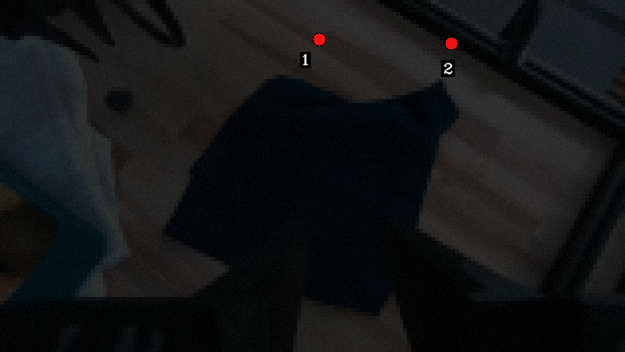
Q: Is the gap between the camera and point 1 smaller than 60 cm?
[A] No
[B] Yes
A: B
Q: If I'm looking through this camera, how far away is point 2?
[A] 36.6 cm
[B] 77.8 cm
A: A
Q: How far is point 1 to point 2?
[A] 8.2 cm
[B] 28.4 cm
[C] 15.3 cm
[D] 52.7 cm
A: C
